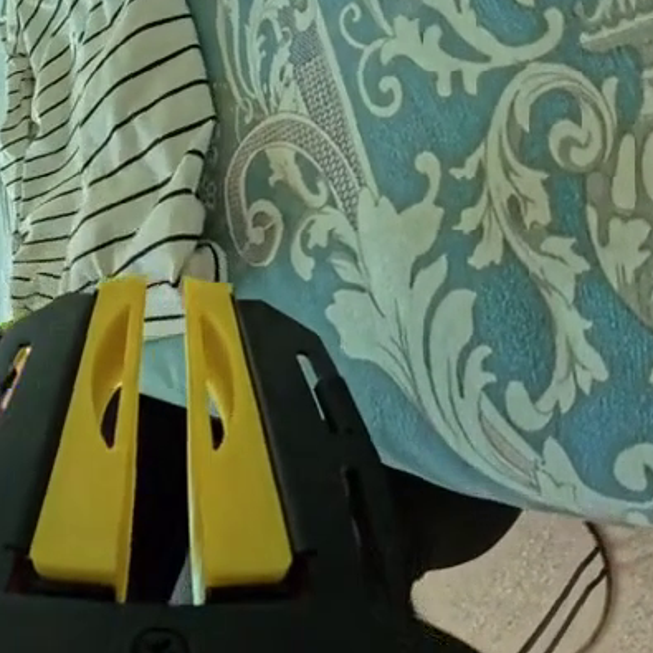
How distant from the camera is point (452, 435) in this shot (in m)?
0.169

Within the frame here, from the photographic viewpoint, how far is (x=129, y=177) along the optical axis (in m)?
0.259

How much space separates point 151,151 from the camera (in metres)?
0.248

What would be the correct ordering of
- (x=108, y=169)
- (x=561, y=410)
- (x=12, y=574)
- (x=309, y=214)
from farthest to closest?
(x=108, y=169) > (x=309, y=214) > (x=561, y=410) > (x=12, y=574)

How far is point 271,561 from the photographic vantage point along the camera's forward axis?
6.4cm

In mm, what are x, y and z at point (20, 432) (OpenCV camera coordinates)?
(-49, 19, 65)

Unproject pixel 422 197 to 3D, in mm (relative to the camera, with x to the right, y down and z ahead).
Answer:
(35, -43, 162)

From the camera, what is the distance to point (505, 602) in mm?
773

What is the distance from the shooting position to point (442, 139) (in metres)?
0.152

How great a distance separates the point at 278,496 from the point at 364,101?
15.1 centimetres

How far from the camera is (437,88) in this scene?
148mm

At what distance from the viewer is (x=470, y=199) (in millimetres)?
150

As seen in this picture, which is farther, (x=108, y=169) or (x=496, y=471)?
(x=108, y=169)

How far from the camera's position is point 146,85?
0.239 m

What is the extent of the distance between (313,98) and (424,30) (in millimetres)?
61

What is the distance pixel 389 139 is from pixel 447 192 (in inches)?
1.23

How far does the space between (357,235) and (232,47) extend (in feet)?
0.434

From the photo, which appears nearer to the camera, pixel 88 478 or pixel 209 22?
pixel 88 478

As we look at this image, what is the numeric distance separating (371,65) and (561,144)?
0.079 m

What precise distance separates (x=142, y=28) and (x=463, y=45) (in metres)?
0.200

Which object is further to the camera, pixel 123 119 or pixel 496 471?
pixel 123 119

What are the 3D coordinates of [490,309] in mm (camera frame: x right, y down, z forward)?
(53, -5, 151)

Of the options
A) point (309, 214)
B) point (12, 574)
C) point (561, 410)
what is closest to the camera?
point (12, 574)
